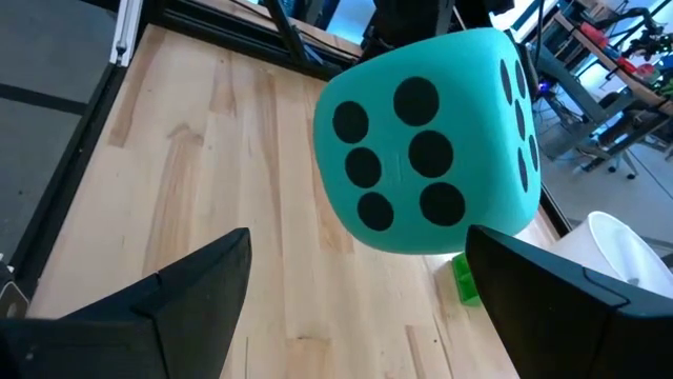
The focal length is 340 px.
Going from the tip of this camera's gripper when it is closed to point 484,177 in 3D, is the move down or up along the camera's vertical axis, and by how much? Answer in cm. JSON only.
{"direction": "up", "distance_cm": 2.2}

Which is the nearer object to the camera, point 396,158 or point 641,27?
point 396,158

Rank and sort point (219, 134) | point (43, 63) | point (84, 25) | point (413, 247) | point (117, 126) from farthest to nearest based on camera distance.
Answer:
1. point (84, 25)
2. point (43, 63)
3. point (219, 134)
4. point (117, 126)
5. point (413, 247)

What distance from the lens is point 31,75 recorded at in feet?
4.080

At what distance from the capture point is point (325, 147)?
0.147 meters

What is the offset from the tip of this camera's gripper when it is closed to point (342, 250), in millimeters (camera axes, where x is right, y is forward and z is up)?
(-3, 275, -51)

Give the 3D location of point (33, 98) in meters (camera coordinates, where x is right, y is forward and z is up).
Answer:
(-1.065, 1.192, 0.314)

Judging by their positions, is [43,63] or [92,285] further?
[43,63]

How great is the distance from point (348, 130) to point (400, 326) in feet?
0.928

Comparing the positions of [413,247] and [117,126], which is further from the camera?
[117,126]

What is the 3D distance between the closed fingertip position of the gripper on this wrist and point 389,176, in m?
0.036

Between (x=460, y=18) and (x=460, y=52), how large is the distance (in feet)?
0.413

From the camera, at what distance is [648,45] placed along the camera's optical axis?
2.858 meters

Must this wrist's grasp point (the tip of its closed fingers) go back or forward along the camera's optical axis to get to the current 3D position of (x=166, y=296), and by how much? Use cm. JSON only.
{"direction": "back", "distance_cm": 4.5}

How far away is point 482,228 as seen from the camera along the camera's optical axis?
0.333ft

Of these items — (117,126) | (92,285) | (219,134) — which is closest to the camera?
(92,285)

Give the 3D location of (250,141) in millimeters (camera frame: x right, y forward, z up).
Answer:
(-105, 424, 57)

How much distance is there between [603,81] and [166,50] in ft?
12.003

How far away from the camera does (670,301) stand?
0.204ft

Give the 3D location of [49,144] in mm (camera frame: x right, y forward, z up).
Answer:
(-945, 1120, 142)

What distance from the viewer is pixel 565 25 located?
9.667ft

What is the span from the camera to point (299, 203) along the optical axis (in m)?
0.398

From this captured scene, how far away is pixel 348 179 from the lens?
145 mm

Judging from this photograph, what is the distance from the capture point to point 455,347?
0.371 m

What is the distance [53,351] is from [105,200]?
31.2cm

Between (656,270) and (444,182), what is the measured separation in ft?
1.758

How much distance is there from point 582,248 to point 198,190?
471mm
